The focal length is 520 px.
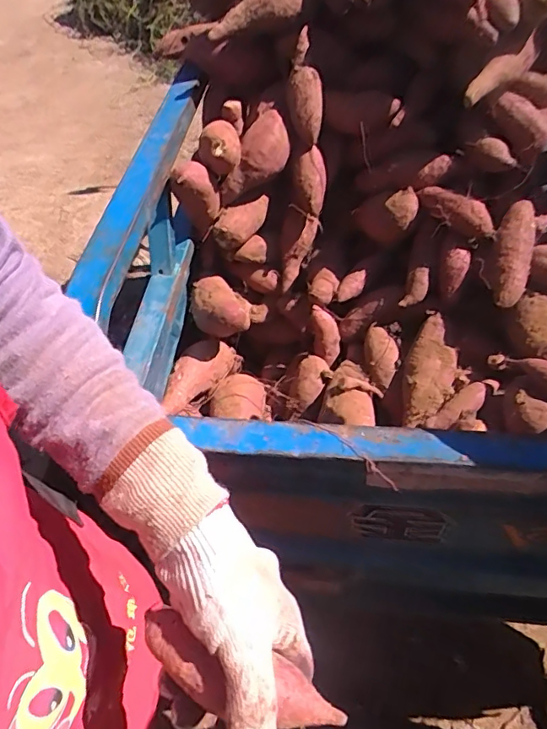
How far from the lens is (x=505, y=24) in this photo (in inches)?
23.03

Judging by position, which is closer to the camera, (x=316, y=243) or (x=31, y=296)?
(x=31, y=296)

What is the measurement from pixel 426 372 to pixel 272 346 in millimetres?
272

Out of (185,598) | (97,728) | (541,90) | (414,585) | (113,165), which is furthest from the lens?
(113,165)

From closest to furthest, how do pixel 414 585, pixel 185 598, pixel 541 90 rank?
pixel 185 598, pixel 541 90, pixel 414 585

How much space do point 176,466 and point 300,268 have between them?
500 mm

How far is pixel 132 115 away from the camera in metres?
2.555

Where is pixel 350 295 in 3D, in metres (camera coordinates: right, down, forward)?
(0.107, -0.095, 0.723)

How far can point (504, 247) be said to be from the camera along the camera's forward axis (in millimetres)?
623

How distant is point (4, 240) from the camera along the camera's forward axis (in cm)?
30.5

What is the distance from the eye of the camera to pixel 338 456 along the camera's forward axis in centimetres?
47.9

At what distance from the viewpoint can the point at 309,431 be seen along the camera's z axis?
0.499 m

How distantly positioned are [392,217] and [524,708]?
94.8 cm

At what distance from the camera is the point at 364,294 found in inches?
29.33

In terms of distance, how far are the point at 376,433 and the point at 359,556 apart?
9.62 inches

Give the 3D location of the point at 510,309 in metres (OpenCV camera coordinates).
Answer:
(0.283, -0.066, 0.631)

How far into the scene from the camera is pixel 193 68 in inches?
29.08

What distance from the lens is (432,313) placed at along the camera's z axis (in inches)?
26.49

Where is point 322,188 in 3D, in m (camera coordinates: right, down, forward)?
(0.063, -0.229, 0.683)

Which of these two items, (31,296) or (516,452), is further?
(516,452)

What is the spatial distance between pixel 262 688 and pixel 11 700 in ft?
0.492

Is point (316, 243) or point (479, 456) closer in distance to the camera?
point (479, 456)

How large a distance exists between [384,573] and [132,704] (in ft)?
1.182
